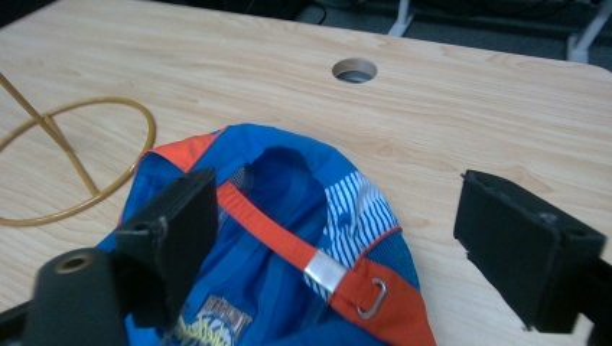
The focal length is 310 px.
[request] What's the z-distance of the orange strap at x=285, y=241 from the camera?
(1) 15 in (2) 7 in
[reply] (2)
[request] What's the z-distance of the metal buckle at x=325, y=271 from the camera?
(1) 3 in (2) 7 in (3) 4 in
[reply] (2)
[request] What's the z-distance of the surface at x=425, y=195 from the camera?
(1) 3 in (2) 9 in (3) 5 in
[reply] (2)
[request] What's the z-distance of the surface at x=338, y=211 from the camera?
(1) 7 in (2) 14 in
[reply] (1)
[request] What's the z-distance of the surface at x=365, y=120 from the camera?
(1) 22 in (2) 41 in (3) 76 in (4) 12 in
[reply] (4)
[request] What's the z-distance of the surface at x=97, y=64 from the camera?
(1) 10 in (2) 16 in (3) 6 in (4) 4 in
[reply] (2)
